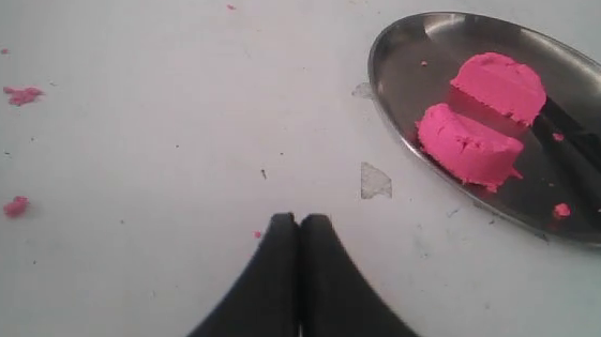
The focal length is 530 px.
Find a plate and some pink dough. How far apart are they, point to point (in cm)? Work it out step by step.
Plate: pixel (584, 172), depth ≈ 38.4 cm
Pink dough: pixel (474, 152), depth ≈ 34.3 cm
Offset in the image plane ≈ 9.4 cm
Depth offset = 38.4 - 34.3 = 4.1 cm
Straight-line distance = sqrt(offset in the image plane^2 + depth offset^2) = sqrt(9.4^2 + 4.1^2) = 10.3 cm
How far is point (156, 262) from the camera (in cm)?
26.7
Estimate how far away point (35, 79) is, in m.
0.343
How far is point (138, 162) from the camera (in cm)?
31.1
